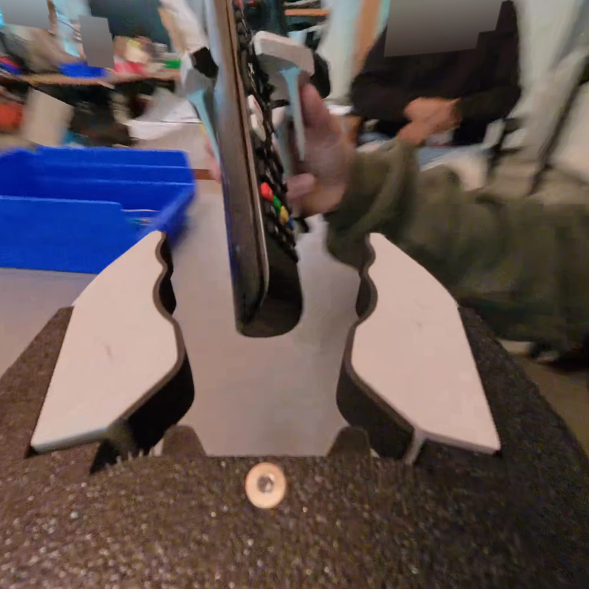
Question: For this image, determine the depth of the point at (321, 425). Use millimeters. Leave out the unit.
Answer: 258

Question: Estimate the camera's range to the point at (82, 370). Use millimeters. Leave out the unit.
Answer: 69

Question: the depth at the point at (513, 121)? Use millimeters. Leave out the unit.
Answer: 1193

